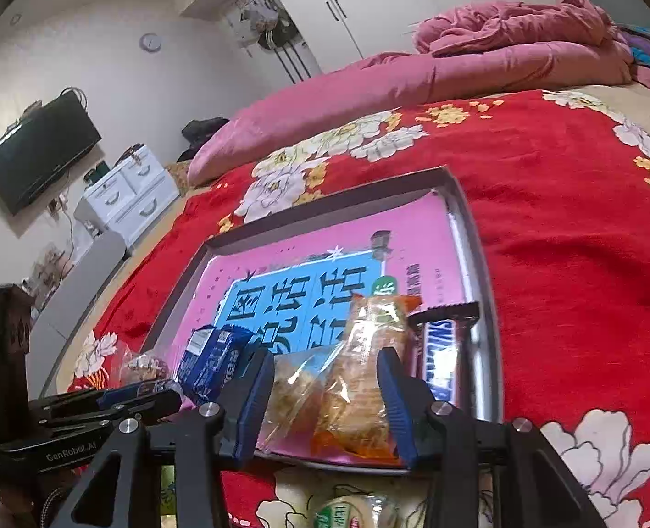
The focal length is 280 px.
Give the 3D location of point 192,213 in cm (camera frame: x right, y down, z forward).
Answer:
(-28.7, -11.3, 55.8)

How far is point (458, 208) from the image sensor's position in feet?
0.652

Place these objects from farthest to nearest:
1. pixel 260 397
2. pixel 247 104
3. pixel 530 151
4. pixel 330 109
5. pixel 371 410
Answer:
1. pixel 247 104
2. pixel 330 109
3. pixel 530 151
4. pixel 371 410
5. pixel 260 397

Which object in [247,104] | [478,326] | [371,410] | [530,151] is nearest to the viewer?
[371,410]

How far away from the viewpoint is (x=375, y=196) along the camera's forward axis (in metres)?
0.259

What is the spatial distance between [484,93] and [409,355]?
587 mm

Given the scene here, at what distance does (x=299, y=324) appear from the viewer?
207 millimetres

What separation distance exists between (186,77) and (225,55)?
74.8cm

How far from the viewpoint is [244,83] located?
8.721ft

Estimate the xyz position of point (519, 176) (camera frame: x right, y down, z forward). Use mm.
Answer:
(168, -79, 195)

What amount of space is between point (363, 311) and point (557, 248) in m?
0.135

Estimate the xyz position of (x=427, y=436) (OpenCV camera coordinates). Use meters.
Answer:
(0.028, 0.047, 0.063)

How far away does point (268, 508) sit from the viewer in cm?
11.3

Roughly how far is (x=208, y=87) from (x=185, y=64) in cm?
36.6

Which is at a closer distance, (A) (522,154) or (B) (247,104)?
(A) (522,154)

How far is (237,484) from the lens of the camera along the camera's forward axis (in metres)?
0.131

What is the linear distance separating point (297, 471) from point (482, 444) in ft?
0.379

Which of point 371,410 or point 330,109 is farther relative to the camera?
point 330,109

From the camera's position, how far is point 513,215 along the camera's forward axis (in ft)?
0.581

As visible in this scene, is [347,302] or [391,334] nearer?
[391,334]

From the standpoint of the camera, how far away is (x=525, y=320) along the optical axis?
0.127 meters

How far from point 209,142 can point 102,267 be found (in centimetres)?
84.5

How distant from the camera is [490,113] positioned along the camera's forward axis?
0.302 meters
